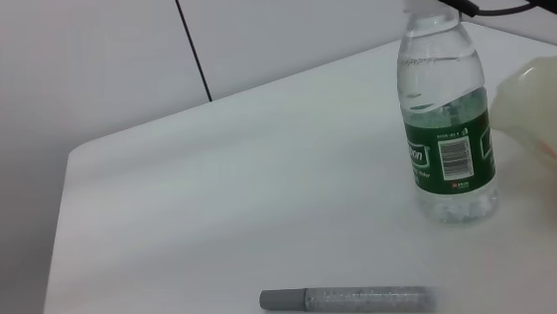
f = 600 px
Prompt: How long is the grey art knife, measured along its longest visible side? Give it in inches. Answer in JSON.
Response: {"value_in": 4.5}

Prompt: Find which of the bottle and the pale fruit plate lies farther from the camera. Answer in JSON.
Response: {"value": "pale fruit plate"}

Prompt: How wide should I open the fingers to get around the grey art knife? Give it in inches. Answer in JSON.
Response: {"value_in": 0.6}

